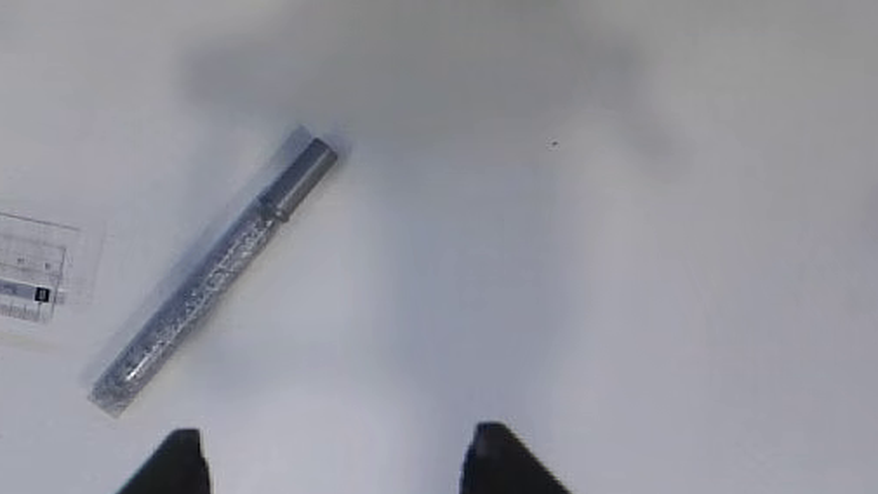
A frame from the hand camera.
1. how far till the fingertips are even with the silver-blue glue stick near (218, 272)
I'd say 18.9 centimetres.
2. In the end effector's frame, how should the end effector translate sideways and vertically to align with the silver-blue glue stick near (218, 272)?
Move the gripper 3.9 centimetres to the left and 5.7 centimetres down.
